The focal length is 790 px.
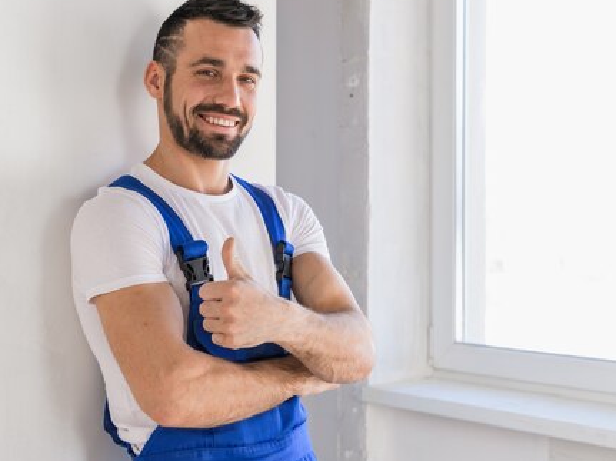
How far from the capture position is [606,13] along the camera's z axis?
2.04 m

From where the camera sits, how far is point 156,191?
136cm

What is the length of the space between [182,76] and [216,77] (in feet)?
0.20

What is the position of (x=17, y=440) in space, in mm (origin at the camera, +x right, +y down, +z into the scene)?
(-472, 342, 1295)

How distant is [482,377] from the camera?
225cm

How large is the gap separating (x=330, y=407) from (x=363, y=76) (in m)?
0.97

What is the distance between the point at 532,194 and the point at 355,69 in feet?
2.02

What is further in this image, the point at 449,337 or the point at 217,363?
the point at 449,337

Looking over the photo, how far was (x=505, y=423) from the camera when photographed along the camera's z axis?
6.39 ft

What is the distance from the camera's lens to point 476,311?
232 centimetres

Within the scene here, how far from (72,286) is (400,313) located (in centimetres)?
118

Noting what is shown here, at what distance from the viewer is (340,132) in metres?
2.27

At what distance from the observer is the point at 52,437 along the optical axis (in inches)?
53.0

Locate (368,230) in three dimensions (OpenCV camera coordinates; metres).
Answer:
(0.17, 0.00, 2.19)

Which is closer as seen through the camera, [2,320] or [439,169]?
[2,320]

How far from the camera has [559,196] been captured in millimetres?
2159

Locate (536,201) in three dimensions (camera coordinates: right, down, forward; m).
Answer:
(0.65, -0.08, 2.21)

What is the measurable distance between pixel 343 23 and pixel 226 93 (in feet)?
3.14

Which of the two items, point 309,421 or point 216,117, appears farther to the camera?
point 309,421

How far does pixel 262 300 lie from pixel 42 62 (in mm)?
555

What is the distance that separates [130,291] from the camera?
120cm
